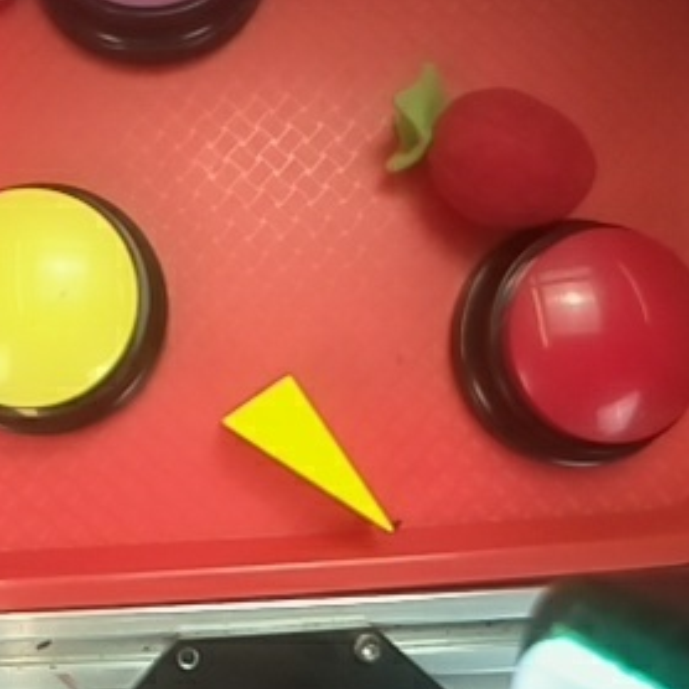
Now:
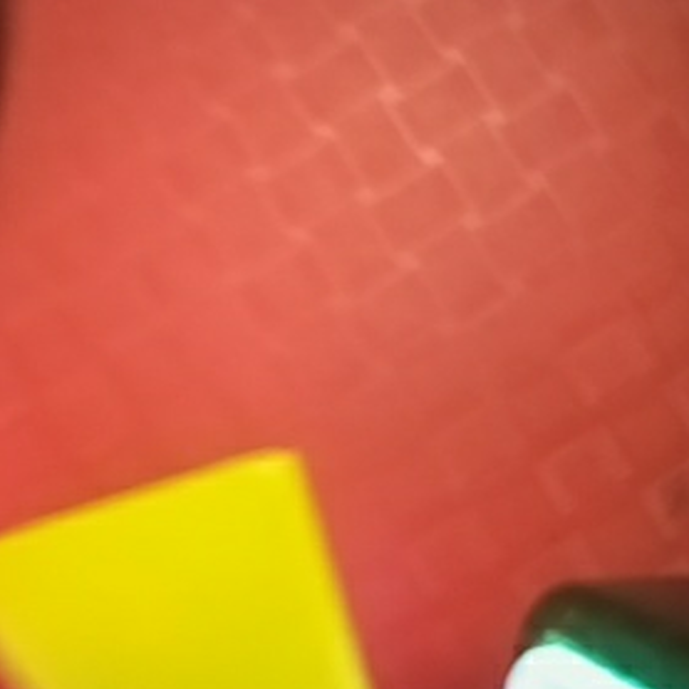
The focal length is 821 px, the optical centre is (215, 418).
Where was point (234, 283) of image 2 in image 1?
[254, 344]
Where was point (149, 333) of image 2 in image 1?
[234, 366]
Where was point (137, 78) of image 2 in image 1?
[207, 292]
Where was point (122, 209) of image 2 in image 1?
[215, 332]
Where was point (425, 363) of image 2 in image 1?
[314, 351]
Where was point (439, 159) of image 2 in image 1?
[301, 291]
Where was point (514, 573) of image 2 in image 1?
[356, 401]
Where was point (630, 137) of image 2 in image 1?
[355, 266]
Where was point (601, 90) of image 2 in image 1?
[342, 254]
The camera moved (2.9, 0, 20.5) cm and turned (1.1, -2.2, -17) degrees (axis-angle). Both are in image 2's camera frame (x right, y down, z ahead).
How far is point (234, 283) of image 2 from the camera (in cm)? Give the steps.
In image 1: (254, 344)
Lens distortion: small
With the camera's turn undone = (254, 344) rotated by (-1.1, 2.2, 17) degrees = (303, 379)
Disparity in y = 379 - 283 = 96 px
Pixels from centre = 379 - 418 = -39 px
Depth = (focal length * move down - pixels from centre * move ahead) / disparity = (821 * 0 - (-39) * 20.5) / 96 = (0 - (-799.5)) / 96 = 799.5 / 96 = 8.3 cm
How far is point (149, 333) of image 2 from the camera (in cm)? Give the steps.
In image 1: (234, 366)
Lens distortion: small
With the camera's turn undone = (234, 366) rotated by (-1.1, 2.2, 17) degrees = (277, 394)
Disparity in x = 277 - 149 = 128 px
Pixels from centre = 277 - 215 = 62 px
Depth = (focal length * move right - pixels from centre * move ahead) / disparity = (821 * 2.9 - 62 * 20.5) / 128 = (2380.9 - 1271) / 128 = 1109.9 / 128 = 8.7 cm
